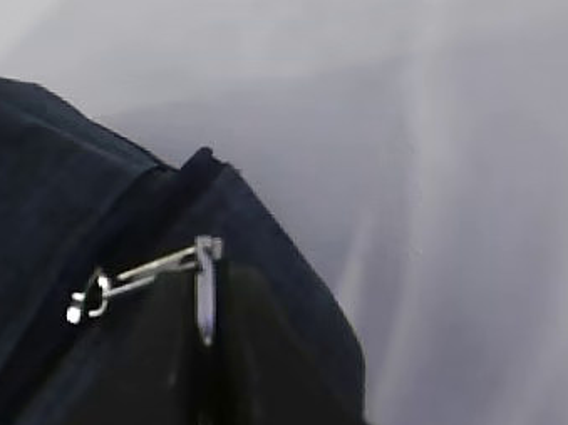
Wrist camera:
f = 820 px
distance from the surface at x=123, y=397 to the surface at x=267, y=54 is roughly 261 mm
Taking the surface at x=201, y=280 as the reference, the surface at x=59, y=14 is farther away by 212 mm.
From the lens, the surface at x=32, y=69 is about 319 mm away.
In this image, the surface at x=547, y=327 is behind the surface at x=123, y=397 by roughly 246 mm.
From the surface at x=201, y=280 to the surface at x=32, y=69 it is 236 mm.
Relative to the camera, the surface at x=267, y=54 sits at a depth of 331 mm.
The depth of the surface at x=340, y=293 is 323 mm.
